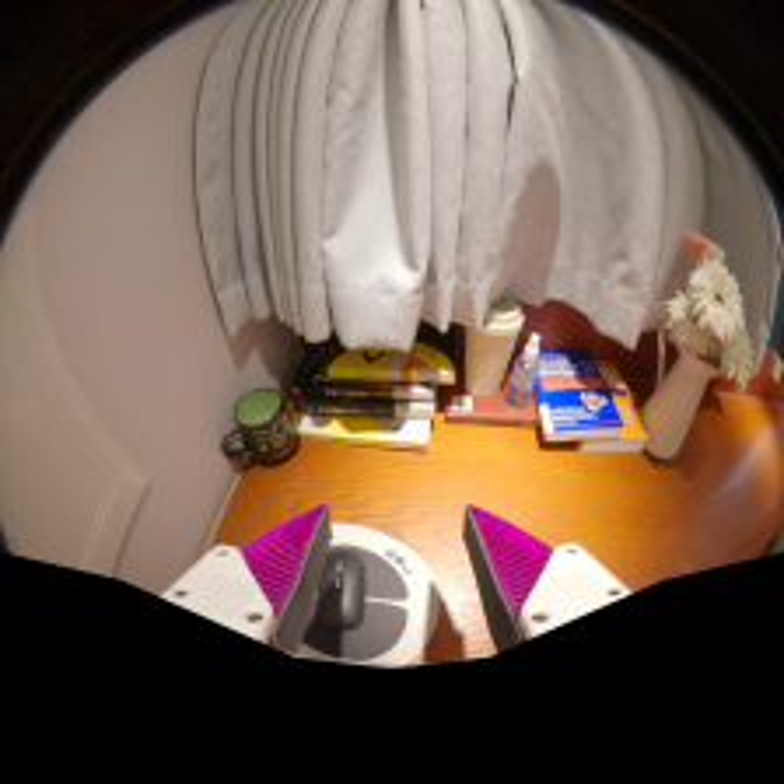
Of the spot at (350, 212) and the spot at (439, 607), the spot at (350, 212) is higher.
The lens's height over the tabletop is 39 centimetres.
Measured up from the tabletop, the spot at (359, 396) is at 6 centimetres.
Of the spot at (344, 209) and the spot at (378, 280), the spot at (344, 209) is higher.
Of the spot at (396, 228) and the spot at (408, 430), the spot at (408, 430) is lower.
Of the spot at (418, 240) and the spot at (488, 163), the spot at (418, 240) is lower.
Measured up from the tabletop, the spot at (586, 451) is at 0 centimetres.
